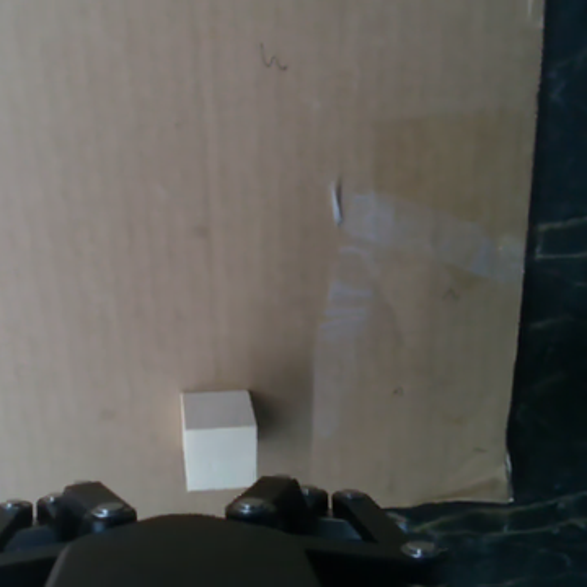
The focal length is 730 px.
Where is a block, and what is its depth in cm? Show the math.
Location: (219, 429)
Opposite edges: (218, 392), (221, 488)
Size in pixels = sqrt((221 - 218)**2 + (488 - 392)**2) = 96 px
Physical size ~ 4.0 cm
Depth = focal length * physical size / size in pixels = 730 * 4.0 / 96 = 30.4 cm
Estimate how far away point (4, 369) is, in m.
0.318
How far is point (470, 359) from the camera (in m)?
0.330
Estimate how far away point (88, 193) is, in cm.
29.2
